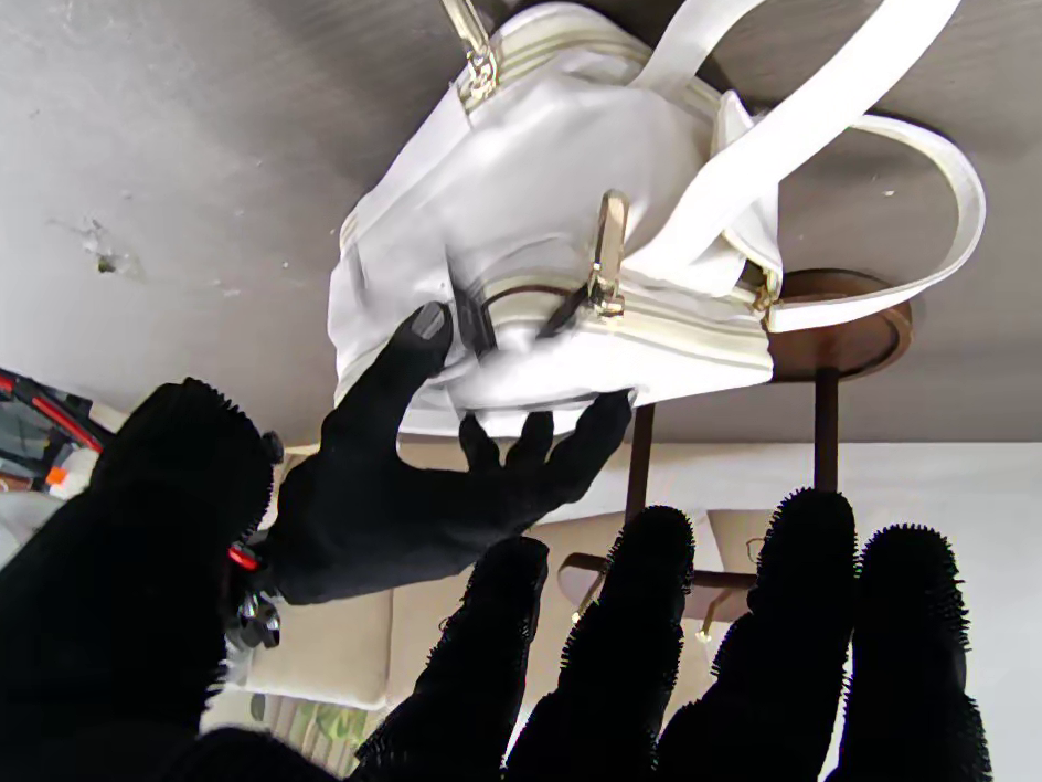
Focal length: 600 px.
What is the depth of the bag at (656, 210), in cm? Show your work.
Actual span ≈ 13.6 cm
Edges: (656, 48), (656, 400)
Apparent span = 400 - 48 = 352 px
Distance from the camera = focal length · actual span / apparent span = 600 · 13.6 / 352 = 23.2 cm
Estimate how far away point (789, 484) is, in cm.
60.3
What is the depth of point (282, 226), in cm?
38.7
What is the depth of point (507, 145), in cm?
23.5
